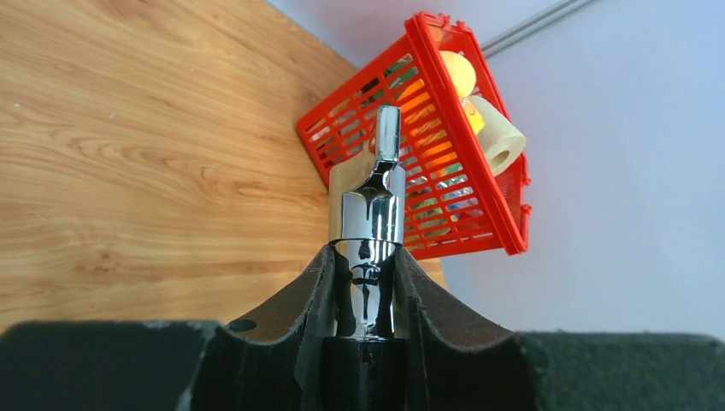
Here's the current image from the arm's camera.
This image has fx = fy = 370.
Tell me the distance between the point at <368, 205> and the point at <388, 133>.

approx 1.0 in

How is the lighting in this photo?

Bright and even

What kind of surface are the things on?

They are on a light brown surface with a wood grain look.

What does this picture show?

A dark gripper is at a shiny chrome object, with a red plastic basket holding a paper roll and other items behind it.

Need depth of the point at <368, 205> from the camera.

The camera is 5.0 in from the point at <368, 205>.

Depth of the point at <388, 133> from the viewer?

Depth: 4.8 in.

